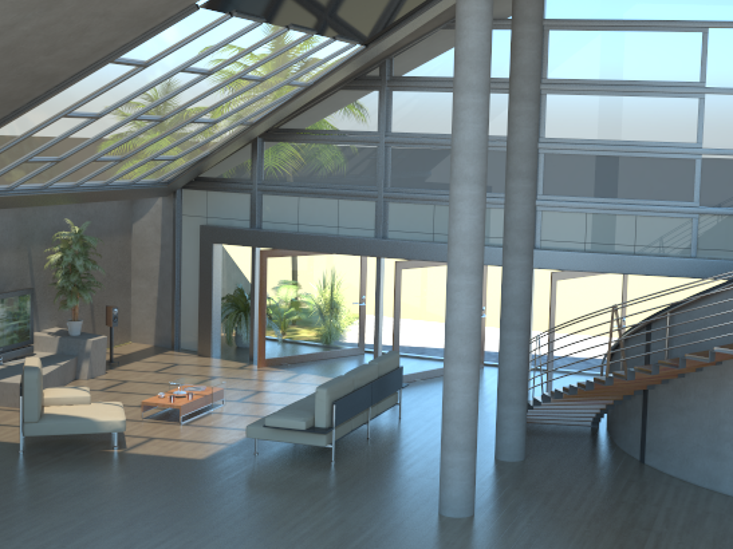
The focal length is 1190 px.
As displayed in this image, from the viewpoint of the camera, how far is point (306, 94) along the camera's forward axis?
1842 cm

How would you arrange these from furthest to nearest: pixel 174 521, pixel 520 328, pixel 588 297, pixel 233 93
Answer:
pixel 588 297 → pixel 233 93 → pixel 520 328 → pixel 174 521

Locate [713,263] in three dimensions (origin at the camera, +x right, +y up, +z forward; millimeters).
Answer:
(5093, 164, 17117)

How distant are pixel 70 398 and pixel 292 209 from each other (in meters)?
5.98

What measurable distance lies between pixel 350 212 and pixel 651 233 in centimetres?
492

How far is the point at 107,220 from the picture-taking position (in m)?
21.1

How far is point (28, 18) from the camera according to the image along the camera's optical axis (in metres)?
11.3

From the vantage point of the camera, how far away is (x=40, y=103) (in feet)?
44.7

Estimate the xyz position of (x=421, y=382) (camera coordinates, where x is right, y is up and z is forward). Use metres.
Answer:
(0.89, -1.73, 19.10)

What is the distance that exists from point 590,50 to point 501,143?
1.95 m

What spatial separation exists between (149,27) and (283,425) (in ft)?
15.8

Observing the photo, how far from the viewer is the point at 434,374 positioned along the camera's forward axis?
64.0 feet

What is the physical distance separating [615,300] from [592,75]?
3.79 metres

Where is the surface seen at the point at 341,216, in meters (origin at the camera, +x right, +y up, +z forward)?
(-0.41, 0.96, 19.53)

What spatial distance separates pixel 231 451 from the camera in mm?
14782

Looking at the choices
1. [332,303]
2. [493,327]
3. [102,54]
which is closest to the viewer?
[102,54]

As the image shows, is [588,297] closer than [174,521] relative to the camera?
No

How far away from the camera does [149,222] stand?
853 inches

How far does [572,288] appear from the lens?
59.4 ft

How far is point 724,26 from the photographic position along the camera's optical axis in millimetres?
16940

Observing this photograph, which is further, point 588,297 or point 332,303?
point 332,303

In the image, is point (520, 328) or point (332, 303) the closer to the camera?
point (520, 328)

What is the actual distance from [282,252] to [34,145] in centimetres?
571
